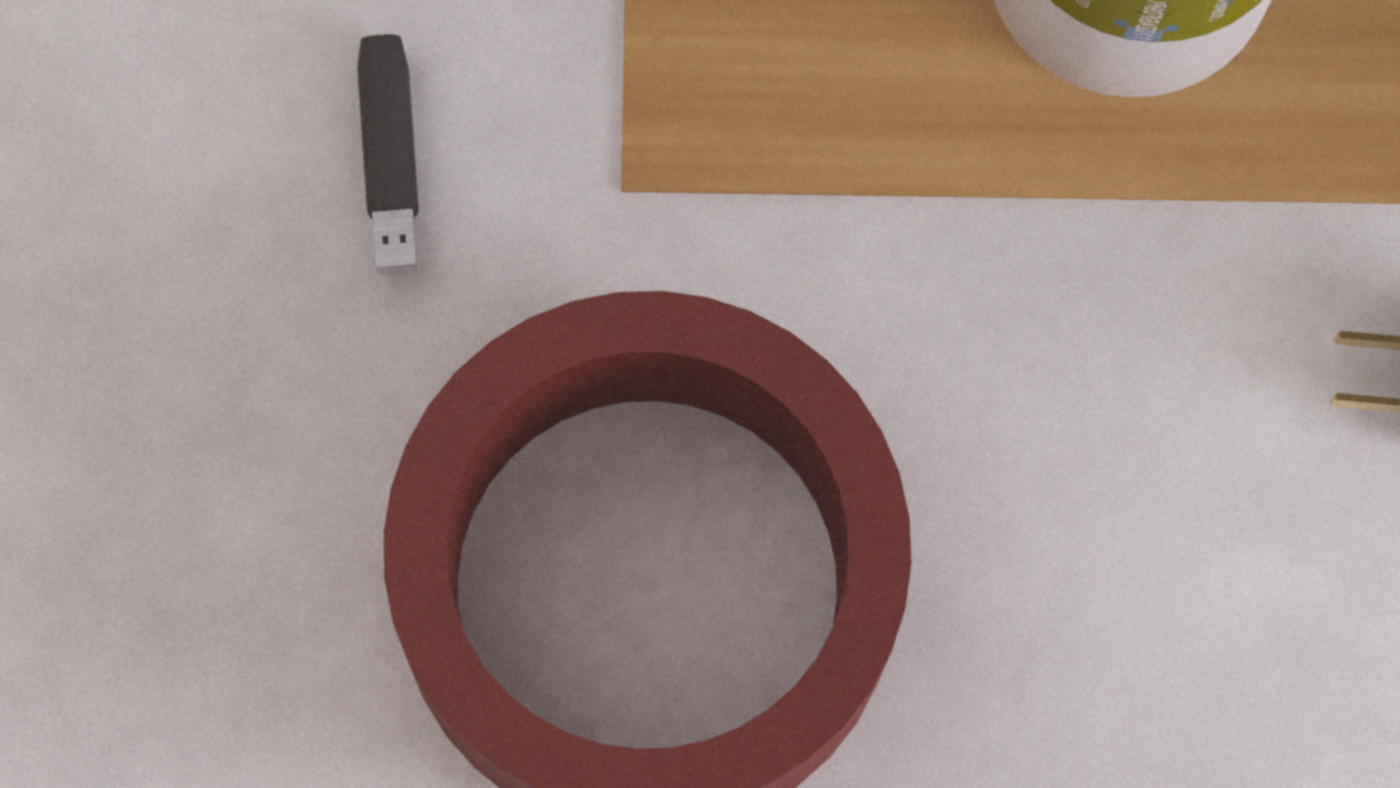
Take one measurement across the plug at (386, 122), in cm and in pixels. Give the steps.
Physical size ≈ 5.0 cm
Endpoints: (380, 34), (397, 274)
Apparent size = √((397 - 380)² + (274 - 34)²) = 241 px
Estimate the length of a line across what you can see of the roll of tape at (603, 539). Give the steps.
Physical size ≈ 10.0 cm
Endpoints: (383, 539), (910, 539)
Apparent size = 910 - 383 = 527 px
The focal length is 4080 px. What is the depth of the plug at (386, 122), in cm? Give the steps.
Distance from the camera = focal length × physical size / apparent size = 4080 × 5.0 / 241 = 84.6 cm
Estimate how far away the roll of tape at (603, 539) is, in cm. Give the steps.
Distance from the camera = focal length × physical size / apparent size = 4080 × 10.0 / 527 = 77.4 cm
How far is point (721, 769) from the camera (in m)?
0.763
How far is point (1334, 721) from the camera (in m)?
0.815
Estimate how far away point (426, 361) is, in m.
0.827
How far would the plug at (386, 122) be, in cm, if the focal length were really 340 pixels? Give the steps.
Distance from the camera = focal length × physical size / apparent size = 340 × 5.0 / 241 = 7.1 cm
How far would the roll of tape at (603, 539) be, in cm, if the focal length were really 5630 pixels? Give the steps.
Distance from the camera = focal length × physical size / apparent size = 5630 × 10.0 / 527 = 106.8 cm
